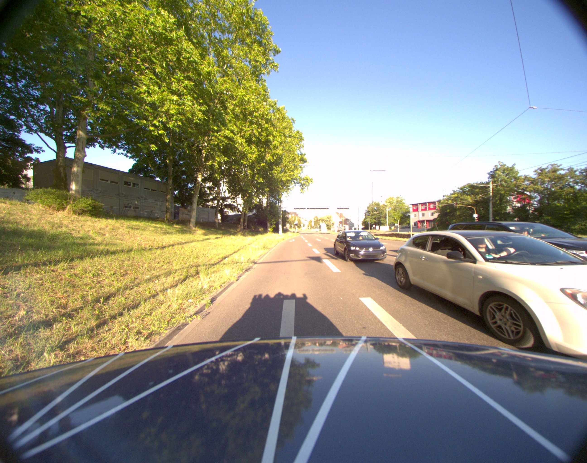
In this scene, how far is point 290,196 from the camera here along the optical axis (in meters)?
30.3

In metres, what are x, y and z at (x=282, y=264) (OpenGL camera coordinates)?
(-0.62, -1.50, -10.20)

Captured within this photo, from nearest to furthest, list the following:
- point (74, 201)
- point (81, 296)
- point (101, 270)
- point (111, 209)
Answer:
1. point (81, 296)
2. point (101, 270)
3. point (74, 201)
4. point (111, 209)

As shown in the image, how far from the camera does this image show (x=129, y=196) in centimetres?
2611

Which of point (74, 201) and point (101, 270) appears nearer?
point (101, 270)

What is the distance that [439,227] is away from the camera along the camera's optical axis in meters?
57.2

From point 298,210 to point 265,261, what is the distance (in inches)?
1252

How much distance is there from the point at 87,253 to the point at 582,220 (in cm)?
5489

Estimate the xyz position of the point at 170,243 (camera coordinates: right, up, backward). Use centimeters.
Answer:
(-708, -55, -1174)

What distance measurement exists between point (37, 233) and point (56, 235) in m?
0.45

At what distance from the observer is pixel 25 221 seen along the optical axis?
7.92 metres

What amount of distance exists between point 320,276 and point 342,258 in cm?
442

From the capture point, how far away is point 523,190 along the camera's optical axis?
37.3m

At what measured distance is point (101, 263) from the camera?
20.4ft

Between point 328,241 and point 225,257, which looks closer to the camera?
point 225,257

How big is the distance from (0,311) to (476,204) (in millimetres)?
69124

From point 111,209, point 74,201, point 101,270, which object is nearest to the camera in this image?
point 101,270

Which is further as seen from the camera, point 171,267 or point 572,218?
point 572,218

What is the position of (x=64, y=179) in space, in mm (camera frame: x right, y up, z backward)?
(-18845, 4458, -16868)

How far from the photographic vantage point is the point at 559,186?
3818 cm

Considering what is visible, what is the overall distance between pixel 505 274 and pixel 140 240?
44.5 ft

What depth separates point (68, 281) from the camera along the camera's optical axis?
477cm

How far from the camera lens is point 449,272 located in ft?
11.5
